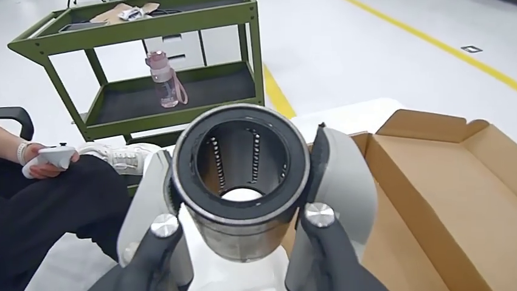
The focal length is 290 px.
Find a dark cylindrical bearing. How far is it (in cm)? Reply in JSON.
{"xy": [233, 146], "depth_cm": 12.9}
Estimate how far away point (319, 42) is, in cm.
235.6
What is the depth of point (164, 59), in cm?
105.0
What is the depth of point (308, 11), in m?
2.974
